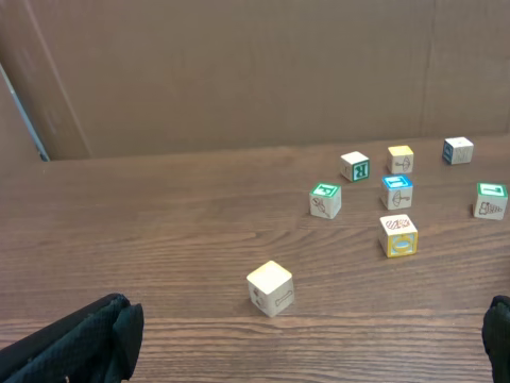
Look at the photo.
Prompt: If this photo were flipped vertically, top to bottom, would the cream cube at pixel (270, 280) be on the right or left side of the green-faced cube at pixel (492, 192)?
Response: left

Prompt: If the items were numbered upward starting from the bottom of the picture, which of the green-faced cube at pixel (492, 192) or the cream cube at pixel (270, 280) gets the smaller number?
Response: the cream cube

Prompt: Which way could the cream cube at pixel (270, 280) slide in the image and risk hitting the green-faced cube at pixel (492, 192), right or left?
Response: right

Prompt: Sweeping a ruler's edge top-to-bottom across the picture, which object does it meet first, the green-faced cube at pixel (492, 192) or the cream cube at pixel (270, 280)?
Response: the green-faced cube

